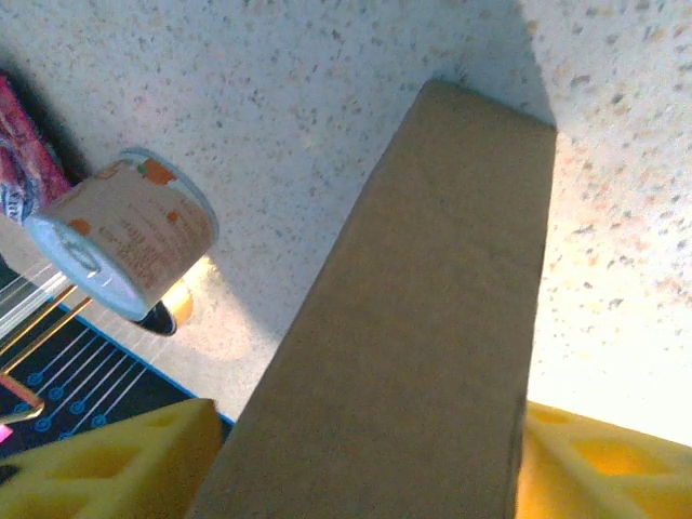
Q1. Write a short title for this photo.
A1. Gripper Holding a Brown Box

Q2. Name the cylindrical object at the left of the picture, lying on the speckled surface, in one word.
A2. Can

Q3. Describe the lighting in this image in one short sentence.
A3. The lighting is uneven, with a bright warm area at the lower right and cooler shadows elsewhere.

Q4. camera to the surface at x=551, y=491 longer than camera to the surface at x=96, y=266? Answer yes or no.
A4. no

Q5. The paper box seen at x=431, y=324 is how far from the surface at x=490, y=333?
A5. Just about 0.011 m.

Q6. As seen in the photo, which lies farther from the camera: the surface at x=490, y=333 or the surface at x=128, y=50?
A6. The surface at x=128, y=50 is further.

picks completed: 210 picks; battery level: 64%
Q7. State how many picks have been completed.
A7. 210 picks

